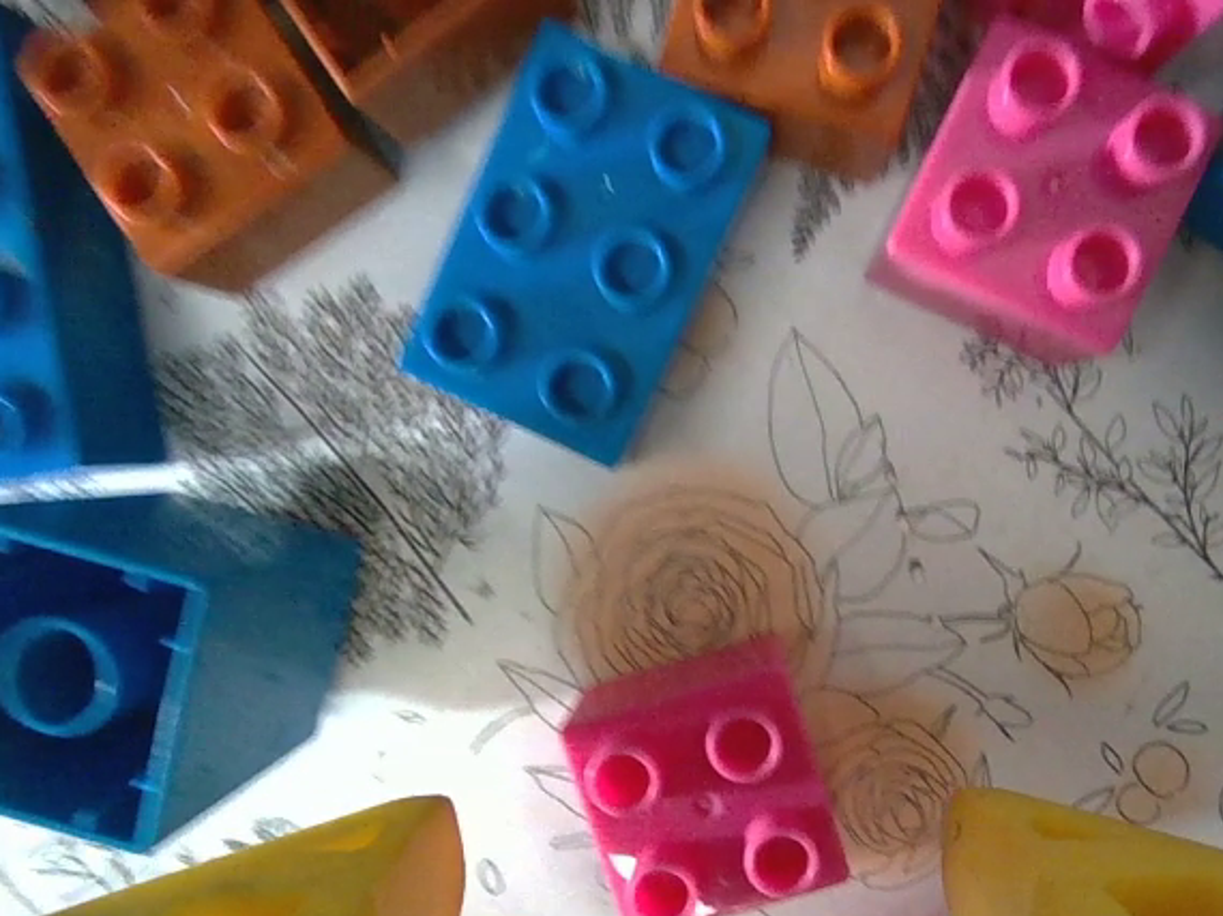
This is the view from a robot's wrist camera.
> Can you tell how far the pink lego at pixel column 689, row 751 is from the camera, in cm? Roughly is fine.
That's 11 cm.
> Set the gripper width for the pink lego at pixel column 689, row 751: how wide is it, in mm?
Close to 30 mm.
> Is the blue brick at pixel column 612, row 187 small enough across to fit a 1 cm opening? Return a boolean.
False
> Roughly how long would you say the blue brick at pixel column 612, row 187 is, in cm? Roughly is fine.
Around 5 cm long.
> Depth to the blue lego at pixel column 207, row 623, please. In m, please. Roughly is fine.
Around 0.09 m.
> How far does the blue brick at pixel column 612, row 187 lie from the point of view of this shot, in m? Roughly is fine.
The camera is 0.10 m from the blue brick at pixel column 612, row 187.
